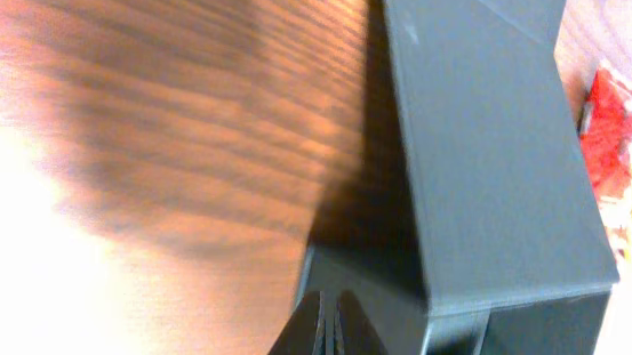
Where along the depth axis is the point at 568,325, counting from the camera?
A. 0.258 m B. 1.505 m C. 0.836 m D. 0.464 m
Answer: A
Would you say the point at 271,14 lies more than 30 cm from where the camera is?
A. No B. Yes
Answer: A
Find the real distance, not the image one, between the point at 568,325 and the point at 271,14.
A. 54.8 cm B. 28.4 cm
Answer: B
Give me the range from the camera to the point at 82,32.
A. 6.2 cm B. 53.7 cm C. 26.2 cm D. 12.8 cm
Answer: D
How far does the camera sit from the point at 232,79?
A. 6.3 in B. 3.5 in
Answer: A
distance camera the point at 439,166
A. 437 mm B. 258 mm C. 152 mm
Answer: C
